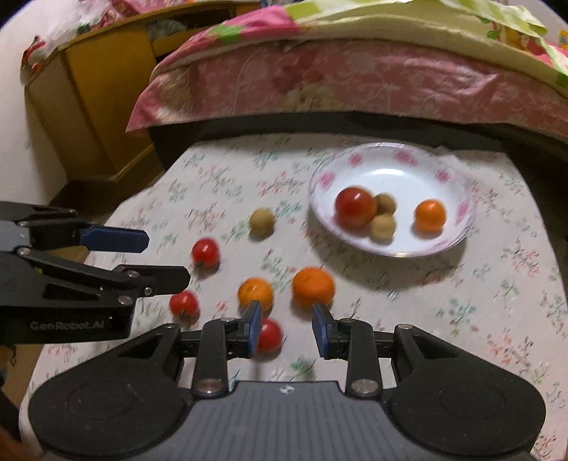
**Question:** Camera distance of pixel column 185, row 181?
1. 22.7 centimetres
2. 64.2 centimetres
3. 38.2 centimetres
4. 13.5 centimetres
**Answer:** 3.

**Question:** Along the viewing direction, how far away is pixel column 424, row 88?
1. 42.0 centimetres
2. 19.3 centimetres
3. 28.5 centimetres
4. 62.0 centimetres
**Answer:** 3.

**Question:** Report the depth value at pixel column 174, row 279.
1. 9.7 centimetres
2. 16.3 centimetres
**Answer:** 2.

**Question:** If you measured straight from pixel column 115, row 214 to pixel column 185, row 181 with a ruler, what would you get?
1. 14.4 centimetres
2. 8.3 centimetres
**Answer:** 1.

